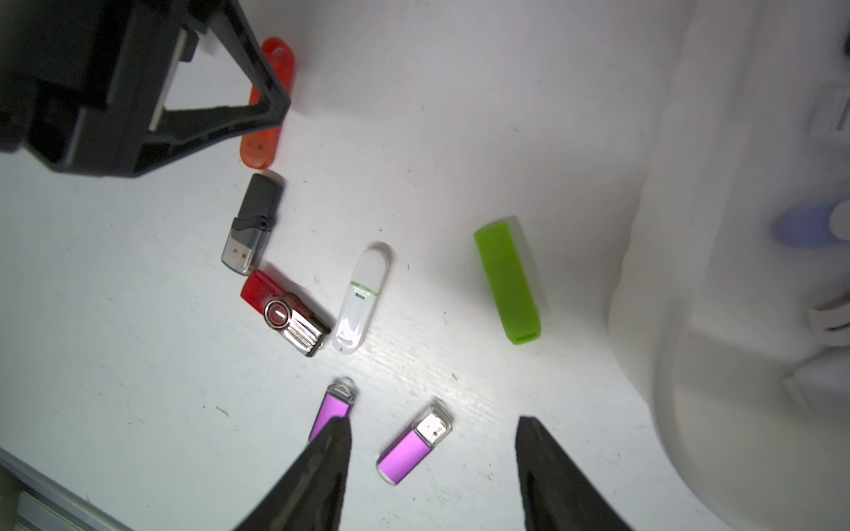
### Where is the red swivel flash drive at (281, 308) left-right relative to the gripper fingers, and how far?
left by 80 millimetres

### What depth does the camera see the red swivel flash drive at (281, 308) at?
~165 millimetres

